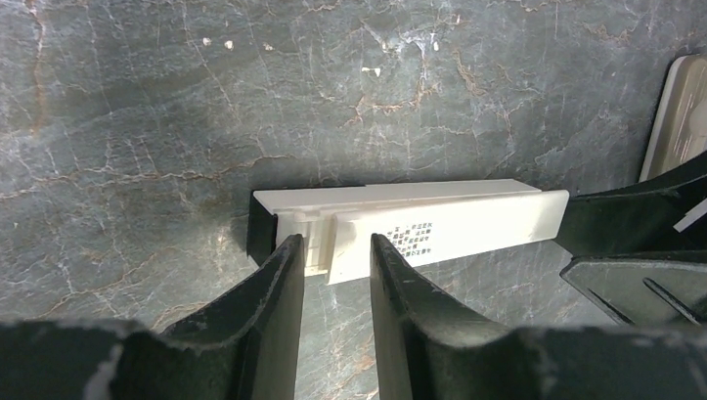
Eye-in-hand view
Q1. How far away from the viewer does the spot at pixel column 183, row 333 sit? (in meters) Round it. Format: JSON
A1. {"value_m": 0.07}

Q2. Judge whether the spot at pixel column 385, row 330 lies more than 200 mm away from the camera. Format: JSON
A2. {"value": false}

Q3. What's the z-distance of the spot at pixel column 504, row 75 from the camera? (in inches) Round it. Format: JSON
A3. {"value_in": 8}

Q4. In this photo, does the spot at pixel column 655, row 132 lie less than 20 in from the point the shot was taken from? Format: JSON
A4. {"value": true}

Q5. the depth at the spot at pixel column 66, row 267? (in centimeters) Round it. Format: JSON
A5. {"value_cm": 13}

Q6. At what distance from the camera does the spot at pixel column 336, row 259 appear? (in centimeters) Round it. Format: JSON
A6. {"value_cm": 16}

